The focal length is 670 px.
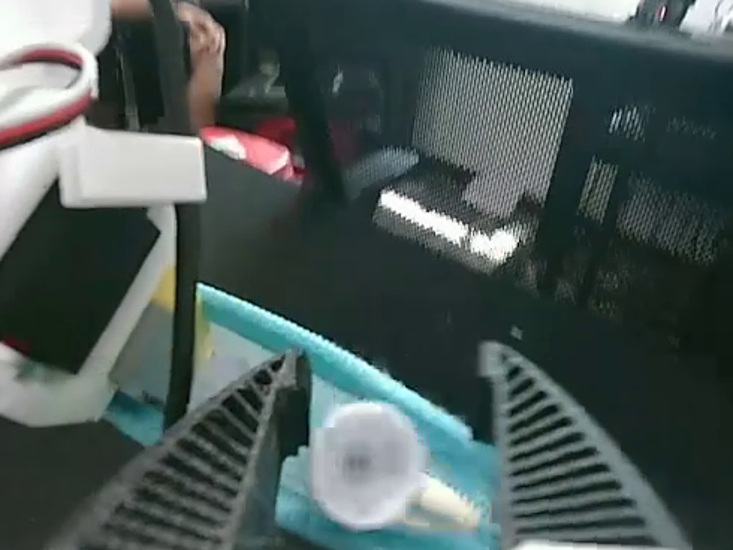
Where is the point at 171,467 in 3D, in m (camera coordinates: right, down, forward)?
(-0.028, 0.027, 0.098)

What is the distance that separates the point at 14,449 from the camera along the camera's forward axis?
300 mm

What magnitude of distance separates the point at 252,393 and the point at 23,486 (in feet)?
0.718

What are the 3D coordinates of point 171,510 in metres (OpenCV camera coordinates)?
(-0.025, 0.031, 0.090)

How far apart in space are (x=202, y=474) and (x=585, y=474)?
2.10 inches

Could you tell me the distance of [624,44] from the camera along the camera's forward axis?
1.206 ft

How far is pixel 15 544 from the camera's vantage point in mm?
265

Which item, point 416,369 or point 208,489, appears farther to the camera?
point 416,369

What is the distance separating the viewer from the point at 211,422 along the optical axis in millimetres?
108

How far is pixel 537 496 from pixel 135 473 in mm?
55

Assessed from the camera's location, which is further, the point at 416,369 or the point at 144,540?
the point at 416,369

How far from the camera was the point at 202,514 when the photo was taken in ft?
0.292

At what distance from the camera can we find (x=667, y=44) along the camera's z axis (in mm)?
354

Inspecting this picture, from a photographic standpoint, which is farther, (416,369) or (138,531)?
(416,369)

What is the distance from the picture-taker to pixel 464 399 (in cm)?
34.8

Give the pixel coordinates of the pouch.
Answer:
(249, 329)

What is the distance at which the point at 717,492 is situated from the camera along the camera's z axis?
1.013 ft
